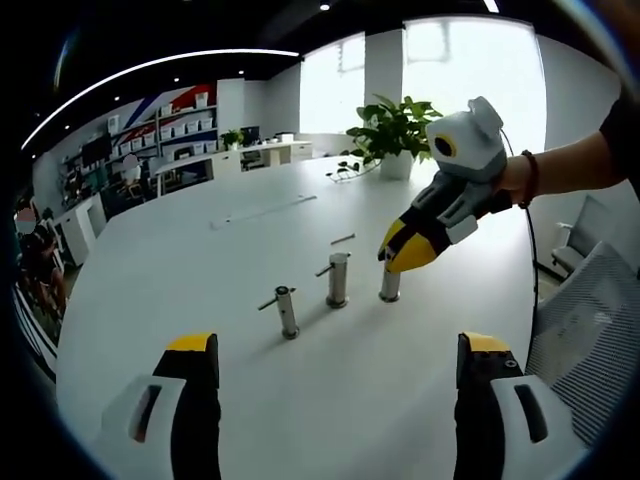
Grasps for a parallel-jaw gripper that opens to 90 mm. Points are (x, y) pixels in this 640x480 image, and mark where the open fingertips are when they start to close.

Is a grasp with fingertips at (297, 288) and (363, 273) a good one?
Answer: Yes

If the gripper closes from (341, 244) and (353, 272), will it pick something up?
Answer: No

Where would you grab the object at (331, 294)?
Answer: [[318, 303], [351, 266]]

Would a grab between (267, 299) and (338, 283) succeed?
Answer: No

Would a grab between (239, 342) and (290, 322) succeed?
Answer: No

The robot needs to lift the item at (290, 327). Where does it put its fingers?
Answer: [[255, 325], [303, 306]]

